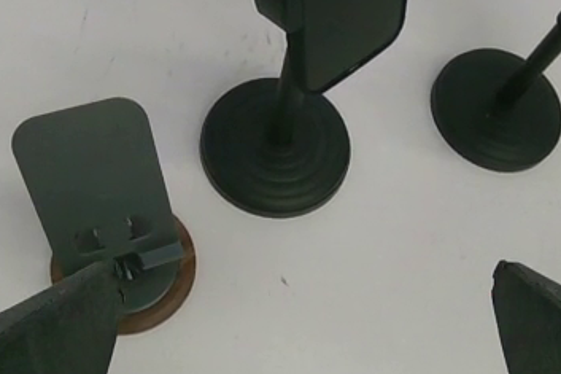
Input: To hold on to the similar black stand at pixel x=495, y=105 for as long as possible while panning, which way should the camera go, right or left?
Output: right
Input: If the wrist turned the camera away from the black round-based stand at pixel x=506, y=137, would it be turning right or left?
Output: left
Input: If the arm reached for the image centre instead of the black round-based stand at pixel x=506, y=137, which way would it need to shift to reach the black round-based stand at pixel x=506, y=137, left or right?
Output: right
